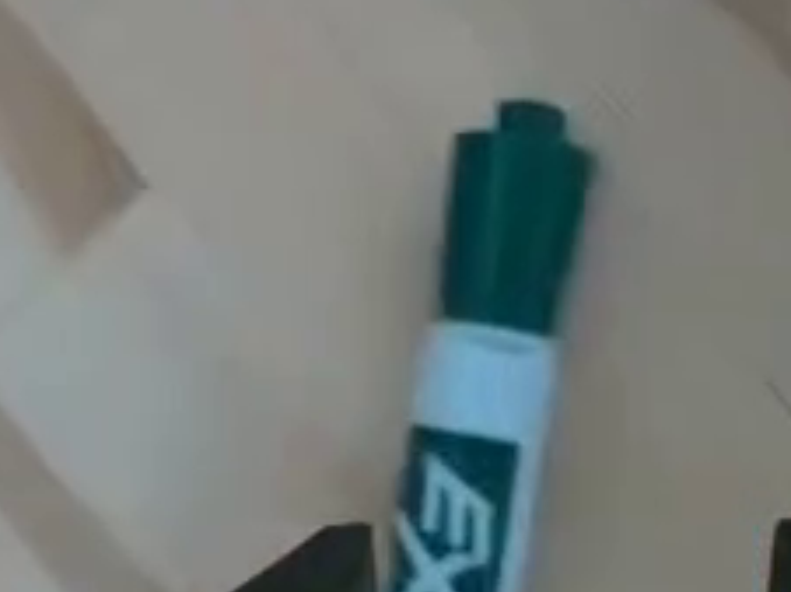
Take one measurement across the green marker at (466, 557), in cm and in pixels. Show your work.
Actual span ≈ 1.6 cm
Opposite edges: (397, 546), (522, 566)
Apparent span = √((522 − 397)² + (566 − 546)²) = 127 px
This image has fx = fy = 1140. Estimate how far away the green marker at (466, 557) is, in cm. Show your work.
Depth = focal length × actual span / apparent span = 1140 × 1.6 / 127 = 14.4 cm
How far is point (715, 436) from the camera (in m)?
0.154
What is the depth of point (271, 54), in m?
0.158
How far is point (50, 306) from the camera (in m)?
0.157
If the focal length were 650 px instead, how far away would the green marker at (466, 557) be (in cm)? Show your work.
Depth = focal length × actual span / apparent span = 650 × 1.6 / 127 = 8.2 cm
